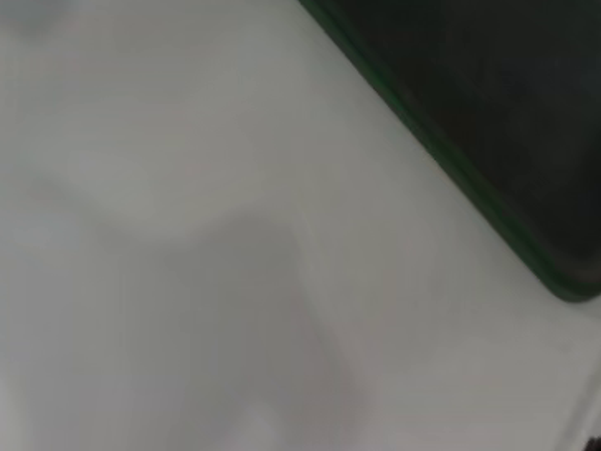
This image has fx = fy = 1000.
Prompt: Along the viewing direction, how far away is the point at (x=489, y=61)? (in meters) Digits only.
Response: 0.236

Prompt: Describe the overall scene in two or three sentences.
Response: A pale grey-white surface with soft shadows fills most of the view. In the upper right is part of a dark object with a green edge and a rounded corner, cut off by the frame.

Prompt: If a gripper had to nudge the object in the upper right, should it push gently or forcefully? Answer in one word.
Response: Gently

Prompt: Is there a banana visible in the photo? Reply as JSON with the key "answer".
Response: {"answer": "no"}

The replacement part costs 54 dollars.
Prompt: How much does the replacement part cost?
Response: The replacement part costs 54 dollars.

